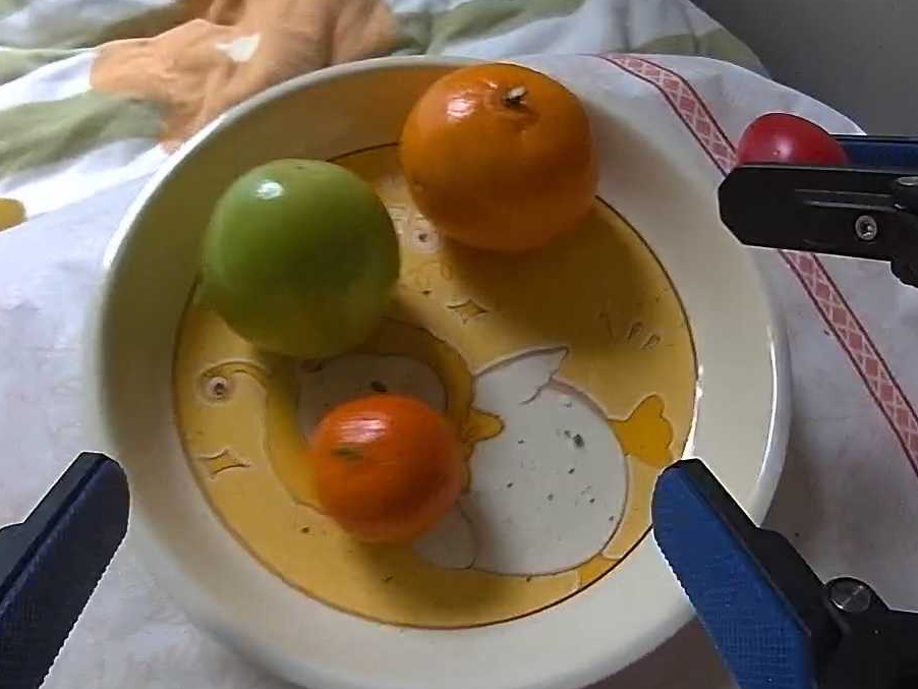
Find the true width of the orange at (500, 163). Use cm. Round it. 6 cm
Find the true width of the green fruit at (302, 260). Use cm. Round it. 5 cm
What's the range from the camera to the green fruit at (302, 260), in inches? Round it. 6 in
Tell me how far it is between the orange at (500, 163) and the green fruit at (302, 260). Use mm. 59 mm
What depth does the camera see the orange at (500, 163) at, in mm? 165 mm
